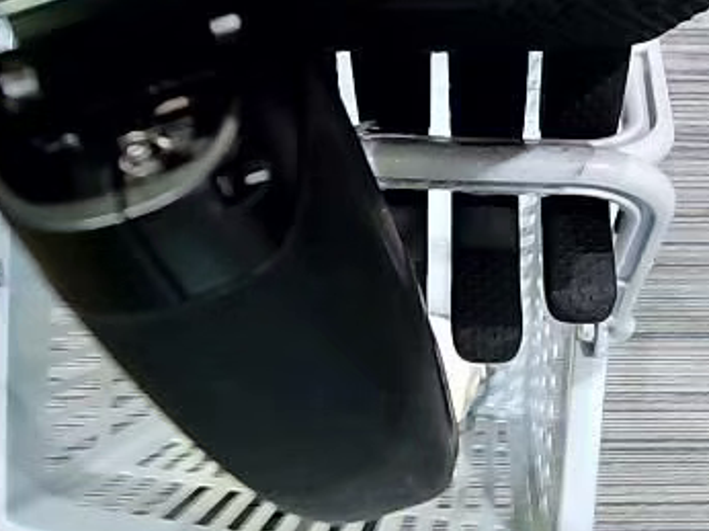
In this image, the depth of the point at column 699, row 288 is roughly 614 millimeters.
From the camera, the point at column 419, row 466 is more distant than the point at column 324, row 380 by 20 millimeters.
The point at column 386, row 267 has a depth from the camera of 72 millimeters.
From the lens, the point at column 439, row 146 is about 112 millimeters away.
